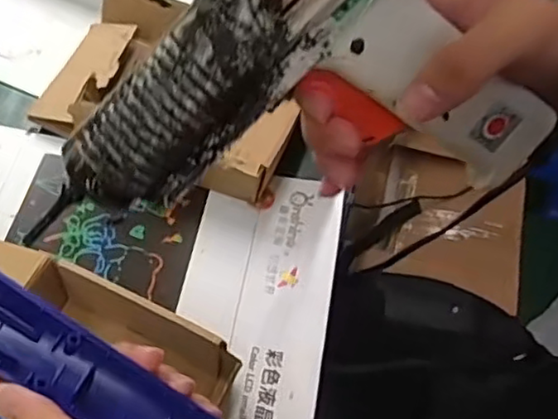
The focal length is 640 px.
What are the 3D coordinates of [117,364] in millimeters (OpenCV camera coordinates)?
(-73, 70, 283)

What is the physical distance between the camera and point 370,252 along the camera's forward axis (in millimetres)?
936

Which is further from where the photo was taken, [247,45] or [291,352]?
[291,352]

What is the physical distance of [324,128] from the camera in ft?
0.878

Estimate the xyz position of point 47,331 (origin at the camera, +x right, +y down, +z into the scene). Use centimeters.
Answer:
(-10.5, 5.6, 28.1)

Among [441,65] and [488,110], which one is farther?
[488,110]

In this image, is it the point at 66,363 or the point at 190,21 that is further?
the point at 66,363

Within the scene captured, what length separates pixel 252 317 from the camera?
18.05 inches

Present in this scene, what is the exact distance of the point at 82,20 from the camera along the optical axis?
0.606 meters

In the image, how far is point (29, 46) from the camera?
578 millimetres

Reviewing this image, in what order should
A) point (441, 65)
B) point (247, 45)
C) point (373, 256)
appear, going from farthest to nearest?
point (373, 256)
point (441, 65)
point (247, 45)

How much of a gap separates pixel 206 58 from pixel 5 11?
18.43 inches

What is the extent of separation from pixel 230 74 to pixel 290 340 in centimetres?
26.3

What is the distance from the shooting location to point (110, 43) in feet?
1.837

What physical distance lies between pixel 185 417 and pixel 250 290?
0.191 metres

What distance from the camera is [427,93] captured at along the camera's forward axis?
25.8 cm

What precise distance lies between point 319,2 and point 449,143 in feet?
0.321

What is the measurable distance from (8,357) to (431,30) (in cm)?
22.3

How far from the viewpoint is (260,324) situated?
1.500 feet

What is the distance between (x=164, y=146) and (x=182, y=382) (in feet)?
0.369

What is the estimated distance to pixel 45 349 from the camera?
0.284m

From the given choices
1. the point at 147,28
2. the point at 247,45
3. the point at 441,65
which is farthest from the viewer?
the point at 147,28

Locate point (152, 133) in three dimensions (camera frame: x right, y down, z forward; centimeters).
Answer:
(-4.8, -2.9, 23.8)
